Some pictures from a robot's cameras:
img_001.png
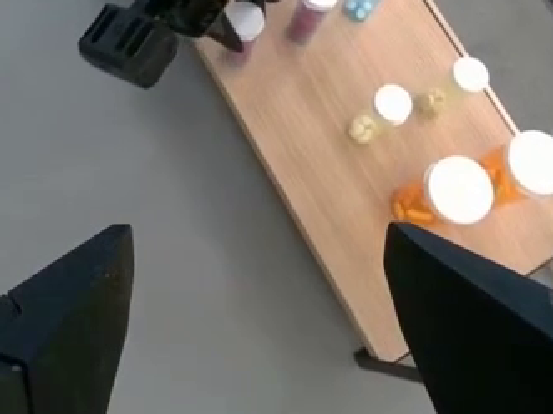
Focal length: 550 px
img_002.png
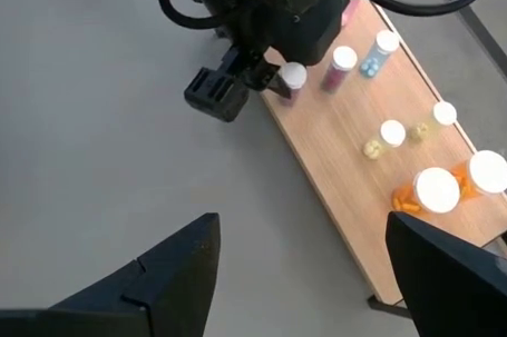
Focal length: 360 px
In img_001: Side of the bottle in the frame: right.
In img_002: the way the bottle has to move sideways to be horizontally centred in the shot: left.
